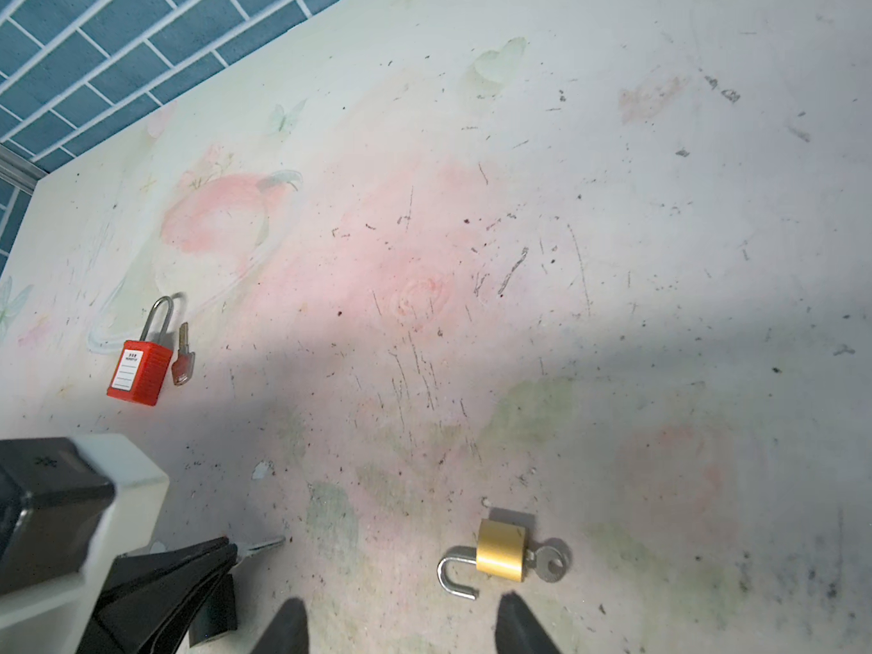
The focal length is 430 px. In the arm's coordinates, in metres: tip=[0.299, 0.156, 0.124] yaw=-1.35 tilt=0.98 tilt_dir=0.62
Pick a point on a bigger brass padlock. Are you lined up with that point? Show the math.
Bigger brass padlock: at (501, 556)
Going straight down, the gripper lands at: (522, 594)
Offset right in the picture ~ -0.004 m
Offset up in the picture ~ 0.014 m
Picture right, in the arm's axes = (cos(yaw), sin(yaw)) = (cos(-1.35), sin(-1.35)) = (0.219, -0.976)
Picture up, in the arm's axes = (-sin(yaw), cos(yaw)) = (0.976, 0.219)
Move = offset right * picture right + offset up * picture up = -0.004 * (0.219, -0.976) + 0.014 * (0.976, 0.219) = (0.013, 0.007) m
Target = tip + move = (0.299, 0.156) + (0.013, 0.007) = (0.312, 0.163) m
Distance to move = sqrt(0.013**2 + 0.007**2) = 0.015 m
Lined up (within 0.02 m)? 0.015 < 0.02, so yes
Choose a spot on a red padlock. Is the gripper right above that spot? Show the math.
Red padlock: at (138, 377)
Going straight down, the gripper lands at: (522, 594)
Offset right in the picture ~ -0.273 m
Offset up in the picture ~ 0.138 m
Picture right, in the arm's axes = (cos(yaw), sin(yaw)) = (cos(-1.35), sin(-1.35)) = (0.219, -0.976)
Picture up, in the arm's axes = (-sin(yaw), cos(yaw)) = (0.976, 0.219)
Move = offset right * picture right + offset up * picture up = -0.273 * (0.219, -0.976) + 0.138 * (0.976, 0.219) = (0.075, 0.297) m
Target = tip + move = (0.299, 0.156) + (0.075, 0.297) = (0.374, 0.453) m
Distance to move = sqrt(0.075**2 + 0.297**2) = 0.306 m
Lined up (within 0.02 m)? 0.306 >= 0.02, so no
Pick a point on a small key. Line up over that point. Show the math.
Small key: at (186, 359)
Going straight down, the gripper lands at: (522, 594)
Offset right in the picture ~ -0.244 m
Offset up in the picture ~ 0.153 m
Picture right, in the arm's axes = (cos(yaw), sin(yaw)) = (cos(-1.35), sin(-1.35)) = (0.219, -0.976)
Picture up, in the arm's axes = (-sin(yaw), cos(yaw)) = (0.976, 0.219)
Move = offset right * picture right + offset up * picture up = -0.244 * (0.219, -0.976) + 0.153 * (0.976, 0.219) = (0.096, 0.272) m
Target = tip + move = (0.299, 0.156) + (0.096, 0.272) = (0.395, 0.428) m
Distance to move = sqrt(0.096**2 + 0.272**2) = 0.288 m
Lined up before moving (within 0.02 m)? 0.288 >= 0.02, so no
